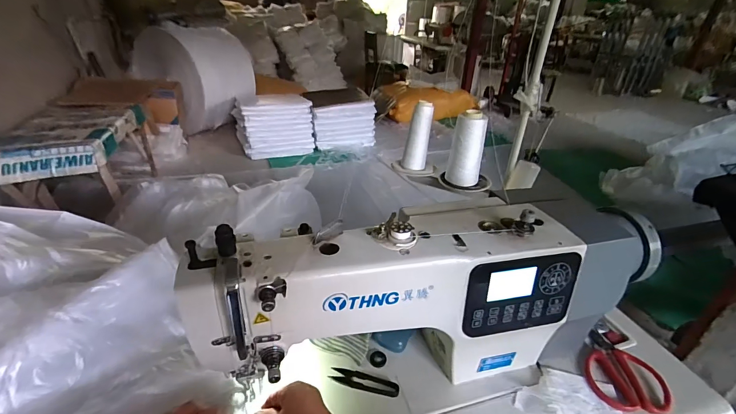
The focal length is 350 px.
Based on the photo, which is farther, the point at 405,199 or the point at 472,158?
the point at 405,199

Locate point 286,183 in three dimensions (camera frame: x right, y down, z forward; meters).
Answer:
(-0.426, -0.123, 1.816)

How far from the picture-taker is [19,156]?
1620mm

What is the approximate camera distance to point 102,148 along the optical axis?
177.8 cm

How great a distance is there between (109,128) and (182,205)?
32.39 inches

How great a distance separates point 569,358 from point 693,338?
1.176m

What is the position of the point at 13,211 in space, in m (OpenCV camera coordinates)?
(-0.760, 0.010, 0.749)

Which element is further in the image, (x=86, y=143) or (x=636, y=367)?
(x=86, y=143)

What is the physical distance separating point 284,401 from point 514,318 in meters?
0.292

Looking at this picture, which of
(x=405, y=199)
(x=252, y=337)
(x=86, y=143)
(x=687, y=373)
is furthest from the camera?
(x=405, y=199)

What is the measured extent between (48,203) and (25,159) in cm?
36.1

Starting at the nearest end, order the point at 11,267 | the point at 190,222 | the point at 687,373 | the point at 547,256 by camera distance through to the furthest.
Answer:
the point at 547,256
the point at 687,373
the point at 11,267
the point at 190,222

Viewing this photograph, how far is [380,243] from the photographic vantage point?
1.299 ft

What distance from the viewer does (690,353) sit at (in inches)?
51.88

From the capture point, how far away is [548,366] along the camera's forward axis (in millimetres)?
532

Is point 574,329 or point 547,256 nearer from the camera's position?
point 547,256

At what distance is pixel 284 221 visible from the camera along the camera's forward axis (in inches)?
70.34

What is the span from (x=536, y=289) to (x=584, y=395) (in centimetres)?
20.2

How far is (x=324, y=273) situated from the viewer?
1.234 ft

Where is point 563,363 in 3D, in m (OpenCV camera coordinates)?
(0.307, 0.247, 0.550)

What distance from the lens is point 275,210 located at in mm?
1742

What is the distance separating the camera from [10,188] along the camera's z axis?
5.619 feet

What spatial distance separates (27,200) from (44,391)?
1.960 metres
